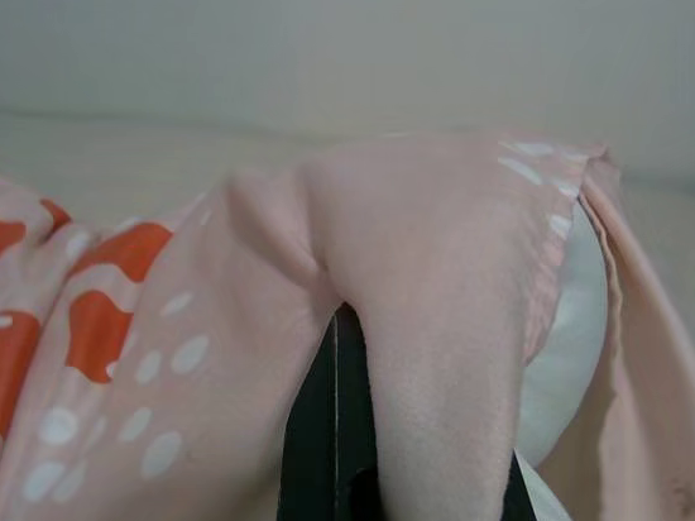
lens-to-surface at [458, 235] distance: 10.1 cm
the surface at [109, 338] depth estimate: 16.1 cm
the surface at [134, 478] distance from viewpoint: 11.6 cm
camera-to-surface at [115, 326] distance: 16.4 cm
